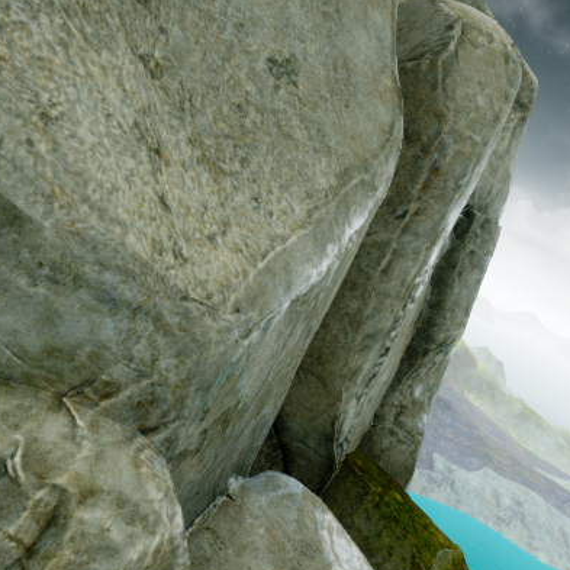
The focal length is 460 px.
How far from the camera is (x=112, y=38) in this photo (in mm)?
2096

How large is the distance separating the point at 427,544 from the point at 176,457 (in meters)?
5.60

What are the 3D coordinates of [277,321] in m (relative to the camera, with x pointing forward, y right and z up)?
(2.50, -0.03, -0.20)

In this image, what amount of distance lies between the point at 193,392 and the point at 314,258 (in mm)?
1187

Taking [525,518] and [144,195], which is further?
[525,518]

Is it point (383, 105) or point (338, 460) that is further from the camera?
point (338, 460)

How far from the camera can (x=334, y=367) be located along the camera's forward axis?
6.04 metres

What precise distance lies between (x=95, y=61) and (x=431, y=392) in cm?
845

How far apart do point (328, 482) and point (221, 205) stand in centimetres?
534

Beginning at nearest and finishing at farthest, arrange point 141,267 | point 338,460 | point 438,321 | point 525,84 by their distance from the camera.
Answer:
point 141,267 → point 338,460 → point 438,321 → point 525,84

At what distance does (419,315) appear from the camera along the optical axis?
7.93 metres

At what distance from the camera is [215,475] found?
3.06 m

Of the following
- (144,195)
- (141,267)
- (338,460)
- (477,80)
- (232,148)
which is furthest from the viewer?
(338,460)

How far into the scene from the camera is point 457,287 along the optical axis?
792 centimetres

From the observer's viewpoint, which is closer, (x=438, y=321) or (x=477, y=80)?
(x=477, y=80)

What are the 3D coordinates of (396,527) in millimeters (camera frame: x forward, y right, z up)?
(6168, 1583, -3421)

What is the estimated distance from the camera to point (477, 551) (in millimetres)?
39801

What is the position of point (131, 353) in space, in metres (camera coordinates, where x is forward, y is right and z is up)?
(1.79, -0.57, -0.26)

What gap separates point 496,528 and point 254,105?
168 feet

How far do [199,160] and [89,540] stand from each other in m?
1.65

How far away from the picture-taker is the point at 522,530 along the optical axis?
42.3m

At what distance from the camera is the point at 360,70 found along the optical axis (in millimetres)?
3554

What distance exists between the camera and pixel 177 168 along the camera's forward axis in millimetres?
2176
